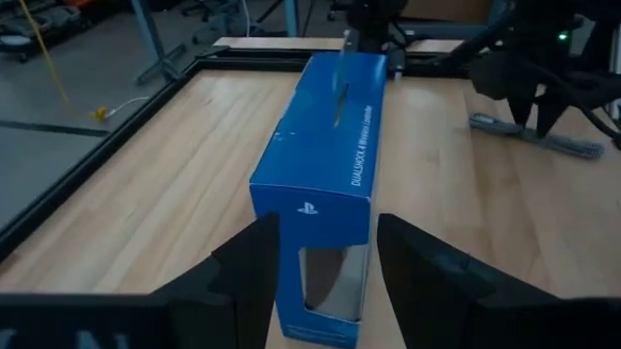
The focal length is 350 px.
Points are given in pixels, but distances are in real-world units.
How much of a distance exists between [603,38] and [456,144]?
316 millimetres

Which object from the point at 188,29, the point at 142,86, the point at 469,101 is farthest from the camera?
the point at 188,29

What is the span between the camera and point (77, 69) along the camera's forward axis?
3.169 meters

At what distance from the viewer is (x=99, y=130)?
91.77 inches

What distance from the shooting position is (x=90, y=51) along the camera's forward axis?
3485 millimetres

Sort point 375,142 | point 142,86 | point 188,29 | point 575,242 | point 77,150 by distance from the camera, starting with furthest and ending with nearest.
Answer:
point 188,29 → point 142,86 → point 77,150 → point 575,242 → point 375,142

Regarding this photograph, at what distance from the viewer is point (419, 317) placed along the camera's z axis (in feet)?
0.260

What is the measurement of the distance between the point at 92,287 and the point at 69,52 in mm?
4154

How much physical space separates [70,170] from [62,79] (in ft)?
10.733

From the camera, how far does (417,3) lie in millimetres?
2030

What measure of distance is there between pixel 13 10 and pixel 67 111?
186.6 cm

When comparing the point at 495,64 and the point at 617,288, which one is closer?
the point at 617,288

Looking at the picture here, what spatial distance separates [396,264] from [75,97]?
3.332 meters

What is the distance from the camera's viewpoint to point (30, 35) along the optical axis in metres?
3.455

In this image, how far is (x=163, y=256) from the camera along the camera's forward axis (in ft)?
1.249

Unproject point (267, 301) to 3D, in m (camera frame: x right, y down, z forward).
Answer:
(-0.011, 0.032, 0.087)

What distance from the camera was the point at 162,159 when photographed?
521 mm

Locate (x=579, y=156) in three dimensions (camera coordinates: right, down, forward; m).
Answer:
(0.366, -0.024, 0.472)

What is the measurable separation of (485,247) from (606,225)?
0.143 m

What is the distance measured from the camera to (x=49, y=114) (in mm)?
2533

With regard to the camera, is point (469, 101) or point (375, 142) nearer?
point (375, 142)

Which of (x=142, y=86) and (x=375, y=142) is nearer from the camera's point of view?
(x=375, y=142)

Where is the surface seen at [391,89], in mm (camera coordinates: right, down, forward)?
(150, -158, 645)
